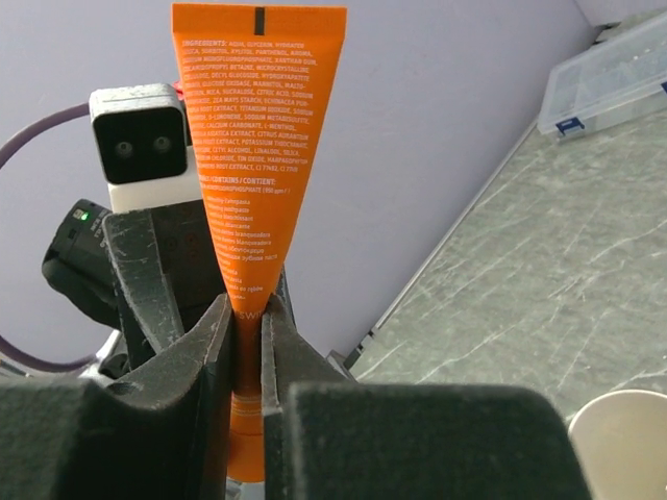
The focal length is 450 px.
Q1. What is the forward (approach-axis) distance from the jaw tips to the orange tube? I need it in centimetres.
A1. Approx. 1.2 cm.

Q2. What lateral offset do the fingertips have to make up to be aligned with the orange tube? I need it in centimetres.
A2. 0.4 cm to the right.

